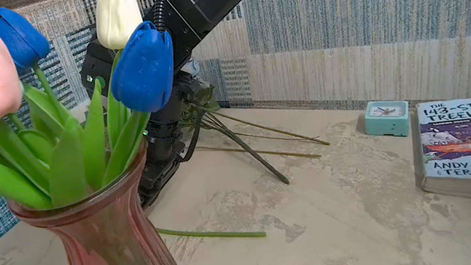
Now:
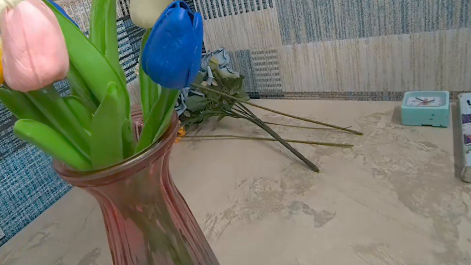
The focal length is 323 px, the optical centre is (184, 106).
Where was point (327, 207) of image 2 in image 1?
[297, 220]
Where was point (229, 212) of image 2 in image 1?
[201, 228]
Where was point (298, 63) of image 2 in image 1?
[267, 72]
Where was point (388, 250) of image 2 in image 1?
[358, 263]
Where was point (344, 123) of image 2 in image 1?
[311, 133]
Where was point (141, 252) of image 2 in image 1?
out of view
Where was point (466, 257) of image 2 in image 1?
out of view
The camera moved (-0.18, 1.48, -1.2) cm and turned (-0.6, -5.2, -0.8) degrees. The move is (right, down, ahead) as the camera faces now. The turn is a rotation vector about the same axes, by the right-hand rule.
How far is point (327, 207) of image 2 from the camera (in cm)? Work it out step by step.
Same point in image 1: (297, 220)
Lens distortion: small, but non-square pixels can throw off triangulation
Depth by eye ≈ 41.6 cm
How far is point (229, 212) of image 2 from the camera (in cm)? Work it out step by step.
Same point in image 1: (201, 228)
Lens distortion: small, but non-square pixels can throw off triangulation
Depth by eye ≈ 46.0 cm
